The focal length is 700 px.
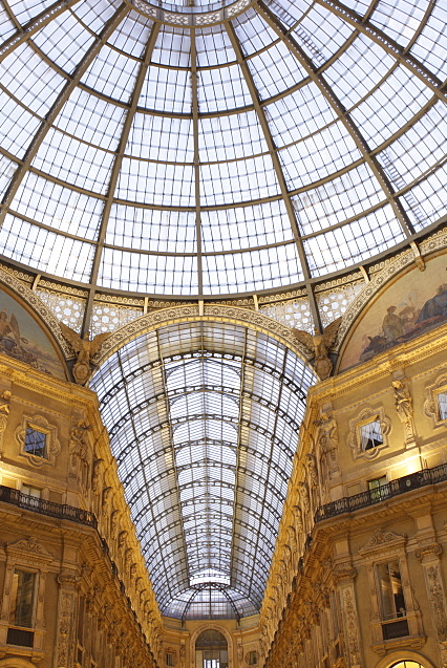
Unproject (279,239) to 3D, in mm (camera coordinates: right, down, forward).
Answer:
(3380, -5701, 42824)

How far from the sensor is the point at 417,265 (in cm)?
3695

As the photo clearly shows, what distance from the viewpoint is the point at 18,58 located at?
35.8 meters

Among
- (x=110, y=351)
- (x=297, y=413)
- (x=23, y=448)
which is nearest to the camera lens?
(x=23, y=448)

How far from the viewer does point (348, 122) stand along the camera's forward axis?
38.8 metres

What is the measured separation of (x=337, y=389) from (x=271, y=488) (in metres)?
31.6

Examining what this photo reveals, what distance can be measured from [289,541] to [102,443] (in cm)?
1982

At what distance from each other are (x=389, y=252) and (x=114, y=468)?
21.2 m

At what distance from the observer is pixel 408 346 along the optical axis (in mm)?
34231

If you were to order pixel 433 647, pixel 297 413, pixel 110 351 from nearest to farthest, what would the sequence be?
pixel 433 647 < pixel 110 351 < pixel 297 413

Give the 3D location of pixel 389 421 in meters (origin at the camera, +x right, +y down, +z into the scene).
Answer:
(7.99, 4.21, 33.98)

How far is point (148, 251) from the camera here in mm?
43069

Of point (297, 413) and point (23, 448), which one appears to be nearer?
point (23, 448)

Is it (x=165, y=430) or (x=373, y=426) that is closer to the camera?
(x=373, y=426)

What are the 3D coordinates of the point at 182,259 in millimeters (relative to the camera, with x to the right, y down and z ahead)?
(-2592, -4612, 43665)

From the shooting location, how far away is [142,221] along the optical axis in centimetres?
4279

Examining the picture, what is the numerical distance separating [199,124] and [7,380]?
61.4 ft

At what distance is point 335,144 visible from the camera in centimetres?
4016

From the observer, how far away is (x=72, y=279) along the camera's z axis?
40.7 meters

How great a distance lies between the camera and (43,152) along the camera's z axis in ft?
128

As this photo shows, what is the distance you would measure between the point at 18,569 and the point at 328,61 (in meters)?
29.9

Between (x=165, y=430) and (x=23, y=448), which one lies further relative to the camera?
(x=165, y=430)

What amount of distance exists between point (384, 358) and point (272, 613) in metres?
42.6
